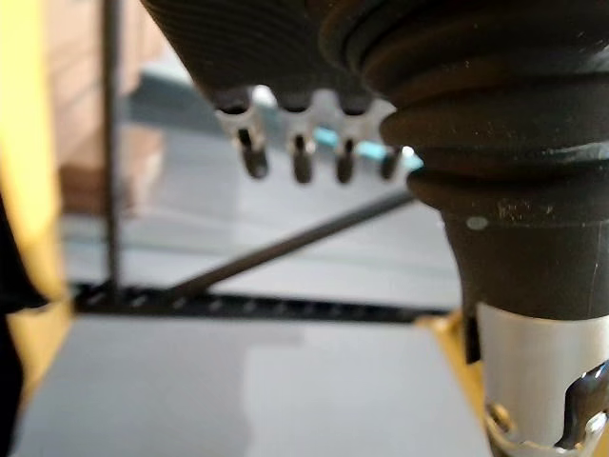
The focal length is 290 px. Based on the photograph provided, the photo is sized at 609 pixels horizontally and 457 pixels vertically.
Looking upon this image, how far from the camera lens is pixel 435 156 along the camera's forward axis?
0.087 metres

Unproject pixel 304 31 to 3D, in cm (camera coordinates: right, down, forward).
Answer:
(-0.3, -6.5, 9.2)

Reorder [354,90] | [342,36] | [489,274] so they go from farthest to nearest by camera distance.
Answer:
[354,90] → [489,274] → [342,36]

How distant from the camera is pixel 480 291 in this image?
0.339 ft

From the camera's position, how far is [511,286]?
10.1 centimetres

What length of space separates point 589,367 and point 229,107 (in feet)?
0.623

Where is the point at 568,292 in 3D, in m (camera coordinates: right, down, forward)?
(0.082, 0.018, 0.093)

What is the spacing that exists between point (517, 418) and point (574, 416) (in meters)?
0.019

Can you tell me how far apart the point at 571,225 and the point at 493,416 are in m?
0.095

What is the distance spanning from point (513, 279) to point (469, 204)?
3.6 cm

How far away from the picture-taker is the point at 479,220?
0.295 ft

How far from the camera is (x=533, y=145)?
6.9cm

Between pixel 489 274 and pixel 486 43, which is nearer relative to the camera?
pixel 486 43

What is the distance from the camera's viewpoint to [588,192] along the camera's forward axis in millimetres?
73

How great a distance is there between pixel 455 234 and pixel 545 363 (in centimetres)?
6.4

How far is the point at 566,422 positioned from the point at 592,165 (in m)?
0.102

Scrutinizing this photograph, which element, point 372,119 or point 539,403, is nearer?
point 539,403

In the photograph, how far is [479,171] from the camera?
0.083 metres

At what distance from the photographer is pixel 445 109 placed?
0.207ft

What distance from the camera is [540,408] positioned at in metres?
0.111

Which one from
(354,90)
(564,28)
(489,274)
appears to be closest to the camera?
(564,28)

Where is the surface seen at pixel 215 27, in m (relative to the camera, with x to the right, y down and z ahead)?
(-0.032, -0.067, 0.093)
